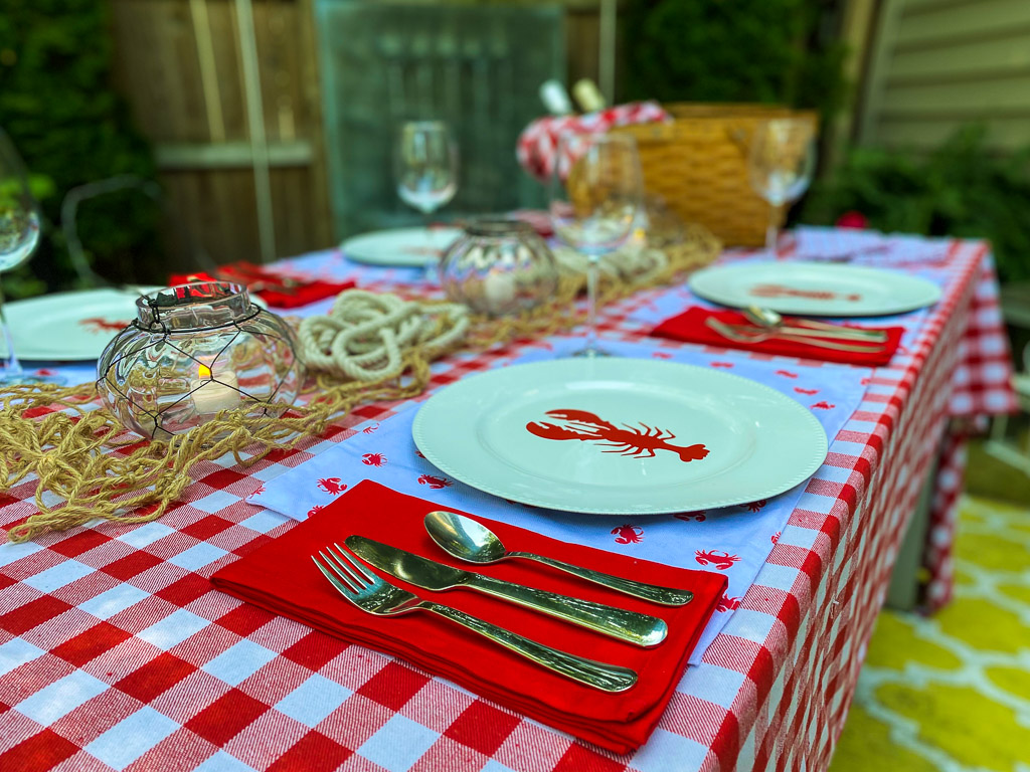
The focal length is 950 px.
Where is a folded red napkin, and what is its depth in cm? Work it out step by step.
Location: (475, 652)
Opposite edges: (219, 570), (685, 665)
Apparent size = √((685 - 219)² + (665 - 570)²) = 476 px
True size ≈ 23.6 cm
Depth = focal length · true size / apparent size = 950 · 23.6 / 476 = 47.1 cm
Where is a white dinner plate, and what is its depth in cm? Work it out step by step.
Location: (619, 437)
Opposite edges: (412, 428), (826, 443)
Apparent size = √((826 - 412)² + (443 - 428)²) = 414 px
True size ≈ 28.7 cm
Depth = focal length · true size / apparent size = 950 · 28.7 / 414 = 65.9 cm
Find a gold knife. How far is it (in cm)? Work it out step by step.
Location: (511, 592)
Opposite edges: (347, 546), (662, 635)
Apparent size = √((662 - 347)² + (635 - 546)²) = 327 px
True size ≈ 16.7 cm
Depth = focal length · true size / apparent size = 950 · 16.7 / 327 = 48.5 cm
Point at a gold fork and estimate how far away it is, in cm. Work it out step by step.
Location: (406, 602)
Opposite edges: (311, 559), (630, 686)
Apparent size = √((630 - 311)² + (686 - 559)²) = 343 px
True size ≈ 17.3 cm
Depth = focal length · true size / apparent size = 950 · 17.3 / 343 = 47.9 cm
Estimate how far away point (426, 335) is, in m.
0.910
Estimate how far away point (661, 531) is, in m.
0.562
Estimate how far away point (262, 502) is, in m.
0.597
